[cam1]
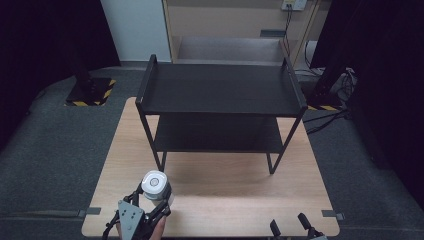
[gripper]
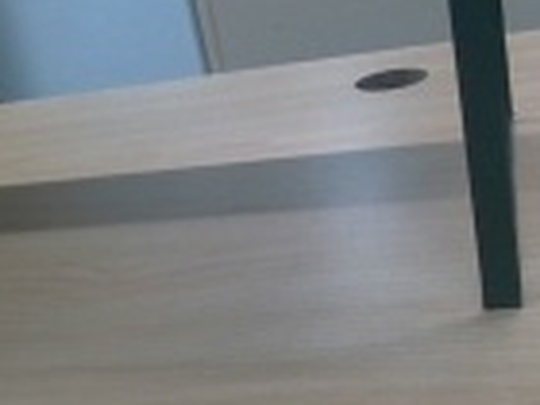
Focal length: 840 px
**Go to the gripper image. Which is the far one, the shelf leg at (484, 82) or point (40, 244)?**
Point (40, 244), it's more distant.

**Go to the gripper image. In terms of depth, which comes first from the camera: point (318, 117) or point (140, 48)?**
Point (318, 117), by the look of it.

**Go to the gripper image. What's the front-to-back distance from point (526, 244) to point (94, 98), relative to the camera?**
Just about 0.399 m.

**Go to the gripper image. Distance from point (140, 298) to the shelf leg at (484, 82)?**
About 0.160 m, straight-line.

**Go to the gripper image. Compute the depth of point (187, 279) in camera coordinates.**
0.334 m or so.

